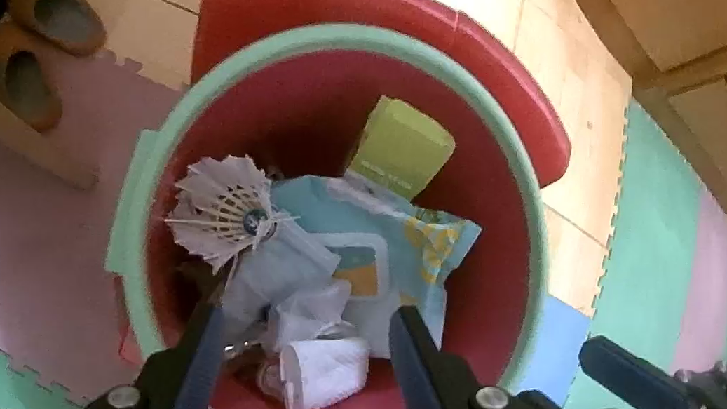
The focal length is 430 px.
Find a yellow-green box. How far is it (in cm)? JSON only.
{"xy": [402, 145], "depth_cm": 26.3}
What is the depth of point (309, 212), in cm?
30.0
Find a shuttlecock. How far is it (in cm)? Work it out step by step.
Location: (222, 212)
Edges: (196, 163), (244, 249)
Size in pixels = √((244 - 196)² + (249 - 163)²) = 98 px
True size ≈ 5.7 cm
Depth = focal length · true size / size in pixels = 430 · 5.7 / 98 = 25.0 cm
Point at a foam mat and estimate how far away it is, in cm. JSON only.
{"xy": [40, 231], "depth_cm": 60.1}
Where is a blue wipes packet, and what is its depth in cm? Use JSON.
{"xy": [391, 236], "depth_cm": 29.0}
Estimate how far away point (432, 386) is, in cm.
8.1
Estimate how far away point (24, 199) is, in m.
0.599
